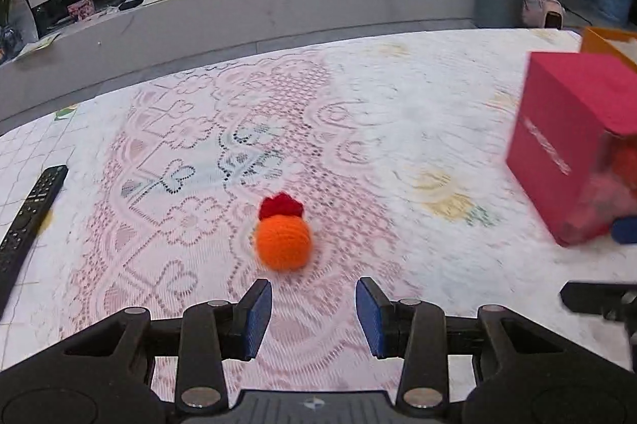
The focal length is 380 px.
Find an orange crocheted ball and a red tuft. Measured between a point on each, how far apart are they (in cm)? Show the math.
Orange crocheted ball: at (282, 237), depth ~ 25.6 cm
Red tuft: at (282, 204), depth ~ 26.7 cm
Gap across the image ~ 2.2 cm
Depth gap = 26.7 - 25.6 = 1.1 cm
Straight-line distance = sqrt(gap across the image**2 + depth gap**2) = sqrt(2.2**2 + 1.1**2) = 2.5 cm
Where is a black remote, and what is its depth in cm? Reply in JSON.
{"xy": [3, 271], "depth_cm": 28.2}
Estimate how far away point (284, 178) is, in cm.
34.6
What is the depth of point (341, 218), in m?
0.307
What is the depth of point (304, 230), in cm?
26.1
